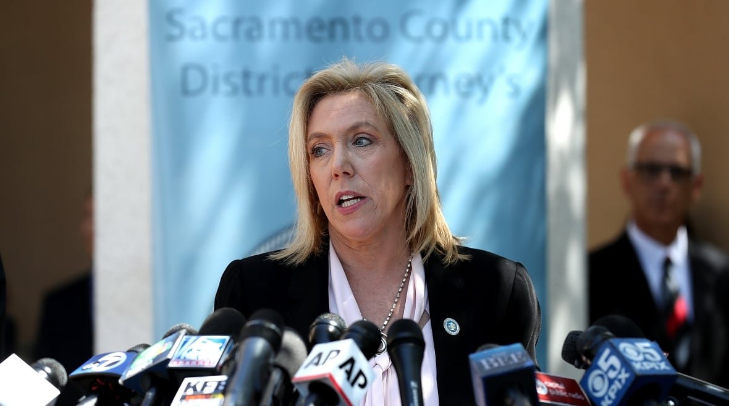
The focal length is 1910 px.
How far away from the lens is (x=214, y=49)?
870 centimetres

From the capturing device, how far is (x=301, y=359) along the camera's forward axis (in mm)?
4360

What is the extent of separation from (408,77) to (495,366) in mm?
3175

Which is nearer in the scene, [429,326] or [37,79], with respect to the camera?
[429,326]

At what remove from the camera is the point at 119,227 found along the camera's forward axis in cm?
964

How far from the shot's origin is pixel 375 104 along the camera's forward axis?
6837 mm

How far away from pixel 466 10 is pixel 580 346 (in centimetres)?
448

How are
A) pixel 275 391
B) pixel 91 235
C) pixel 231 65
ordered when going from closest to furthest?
pixel 275 391, pixel 231 65, pixel 91 235

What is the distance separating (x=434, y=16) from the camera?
351 inches

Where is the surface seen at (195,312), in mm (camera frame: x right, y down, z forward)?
(-776, 502, 8773)

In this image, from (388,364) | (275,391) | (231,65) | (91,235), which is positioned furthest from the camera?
(91,235)

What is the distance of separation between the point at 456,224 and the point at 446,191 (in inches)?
6.7

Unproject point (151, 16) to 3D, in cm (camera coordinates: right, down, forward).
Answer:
(-97, -85, 868)

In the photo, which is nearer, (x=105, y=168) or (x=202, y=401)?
(x=202, y=401)

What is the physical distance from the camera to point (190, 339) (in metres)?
4.57

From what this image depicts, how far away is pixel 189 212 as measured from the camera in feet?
28.7

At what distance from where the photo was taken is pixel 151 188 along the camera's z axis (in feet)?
29.2

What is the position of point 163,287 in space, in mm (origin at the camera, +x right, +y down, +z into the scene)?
(-921, 387, 8743)

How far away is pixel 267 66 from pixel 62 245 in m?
6.26

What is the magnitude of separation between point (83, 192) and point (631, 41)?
4328 mm

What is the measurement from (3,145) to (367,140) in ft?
27.3

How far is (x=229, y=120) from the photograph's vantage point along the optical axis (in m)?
8.76

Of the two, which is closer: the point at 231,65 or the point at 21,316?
the point at 231,65
